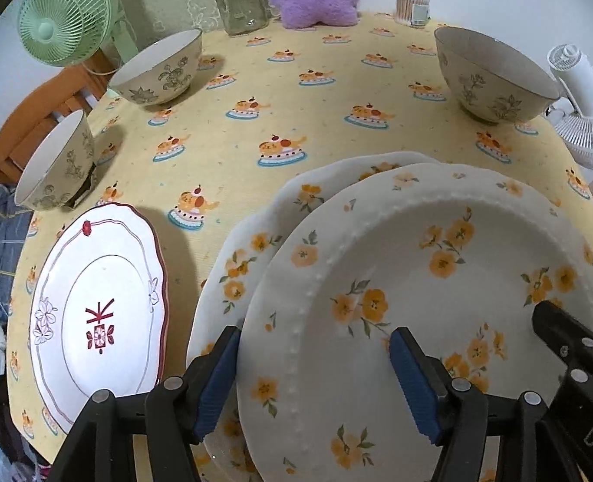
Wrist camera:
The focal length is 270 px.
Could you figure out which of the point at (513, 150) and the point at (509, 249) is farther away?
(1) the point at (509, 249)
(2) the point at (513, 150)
(2)
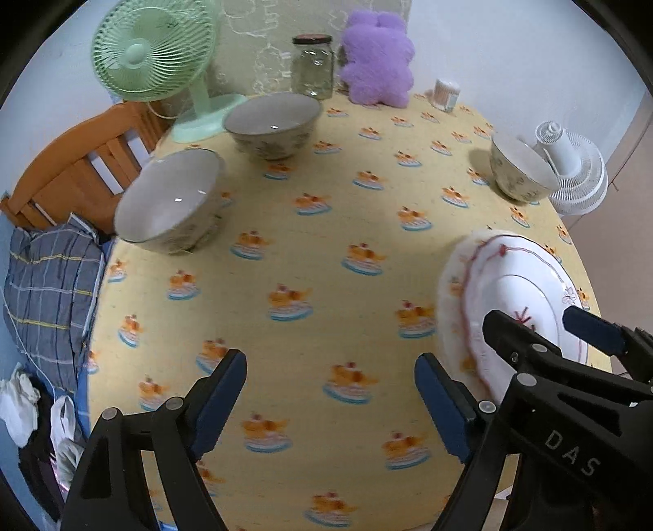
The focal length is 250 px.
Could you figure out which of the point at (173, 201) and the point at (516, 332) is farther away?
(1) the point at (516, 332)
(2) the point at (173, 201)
(2)
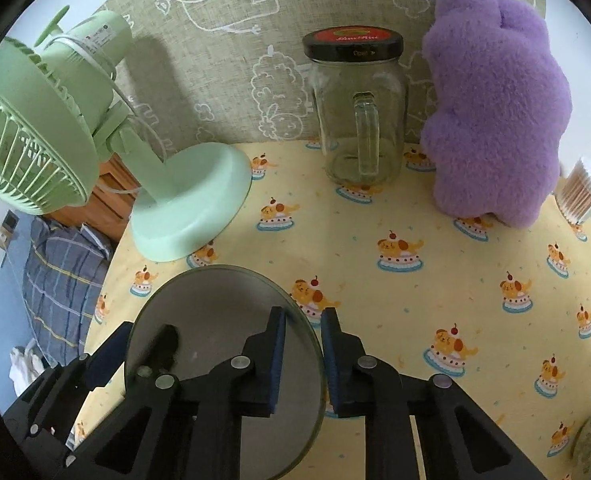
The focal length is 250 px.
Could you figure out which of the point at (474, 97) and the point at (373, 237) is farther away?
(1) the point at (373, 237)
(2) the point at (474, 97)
(1)
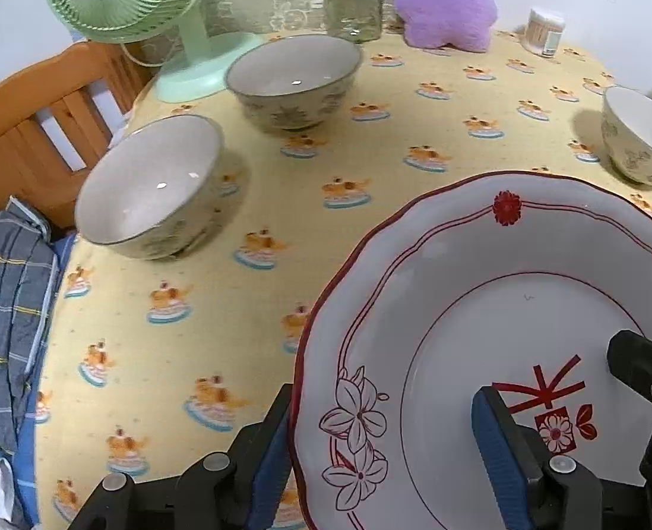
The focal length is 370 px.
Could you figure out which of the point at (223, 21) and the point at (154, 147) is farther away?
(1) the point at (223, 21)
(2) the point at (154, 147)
(1)
